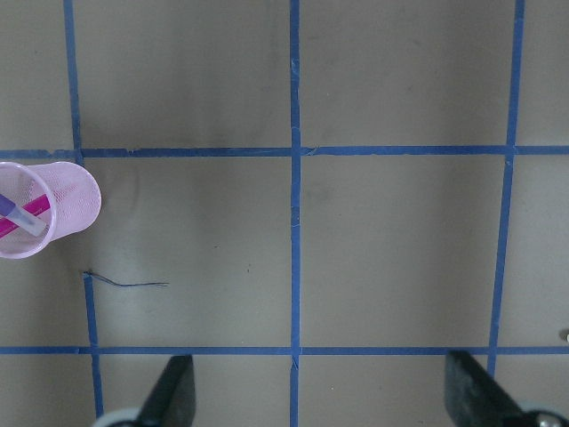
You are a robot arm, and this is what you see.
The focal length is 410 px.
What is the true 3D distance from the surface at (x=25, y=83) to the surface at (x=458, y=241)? 518 mm
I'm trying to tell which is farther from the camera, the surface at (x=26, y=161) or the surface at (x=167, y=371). the surface at (x=26, y=161)
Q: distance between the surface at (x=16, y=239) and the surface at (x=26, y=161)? 105 mm
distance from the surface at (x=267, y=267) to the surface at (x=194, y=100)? 205 mm
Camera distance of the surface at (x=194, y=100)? 455 mm
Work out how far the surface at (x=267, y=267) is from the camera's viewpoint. 485 mm
